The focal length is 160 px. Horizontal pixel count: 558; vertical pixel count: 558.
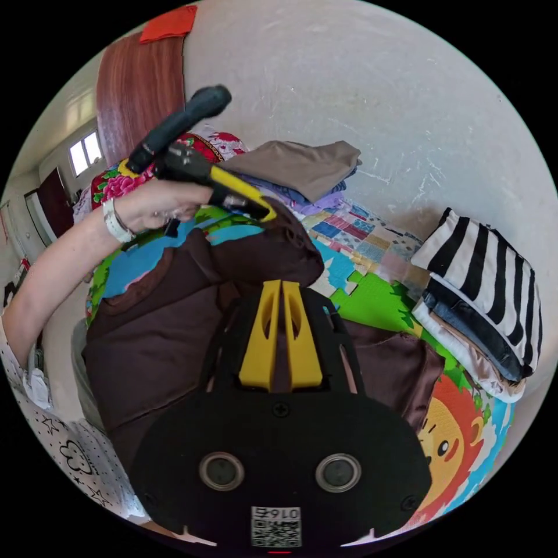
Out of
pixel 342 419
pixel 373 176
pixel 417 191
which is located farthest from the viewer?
pixel 373 176

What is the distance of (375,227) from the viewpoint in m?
0.534

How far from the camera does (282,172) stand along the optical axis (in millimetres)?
408

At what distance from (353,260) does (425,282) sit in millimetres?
224

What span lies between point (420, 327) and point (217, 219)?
0.696 metres

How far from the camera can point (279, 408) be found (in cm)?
4.6

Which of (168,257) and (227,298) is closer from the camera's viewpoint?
(227,298)

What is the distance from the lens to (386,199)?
0.492 m

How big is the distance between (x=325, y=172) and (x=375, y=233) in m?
0.271

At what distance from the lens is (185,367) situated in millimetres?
228

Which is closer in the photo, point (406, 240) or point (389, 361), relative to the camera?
point (389, 361)

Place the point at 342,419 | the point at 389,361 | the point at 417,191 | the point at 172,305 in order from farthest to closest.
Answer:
the point at 417,191 → the point at 172,305 → the point at 389,361 → the point at 342,419

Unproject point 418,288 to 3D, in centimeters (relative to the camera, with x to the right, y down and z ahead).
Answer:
(35.6, 1.0, 34.1)

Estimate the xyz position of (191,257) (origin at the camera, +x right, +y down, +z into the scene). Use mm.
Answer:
(-242, -72, 398)

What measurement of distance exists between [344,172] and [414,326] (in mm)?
465

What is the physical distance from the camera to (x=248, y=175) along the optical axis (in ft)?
1.473

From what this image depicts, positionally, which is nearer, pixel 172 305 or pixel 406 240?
pixel 172 305

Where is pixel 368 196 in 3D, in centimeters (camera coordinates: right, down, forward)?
(33.8, -34.4, 53.7)

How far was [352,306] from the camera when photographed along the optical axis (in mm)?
315

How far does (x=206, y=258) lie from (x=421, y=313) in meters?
0.502

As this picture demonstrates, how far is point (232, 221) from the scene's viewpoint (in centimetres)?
54.2

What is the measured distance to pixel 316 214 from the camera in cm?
57.2

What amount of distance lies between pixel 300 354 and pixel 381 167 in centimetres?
66.4
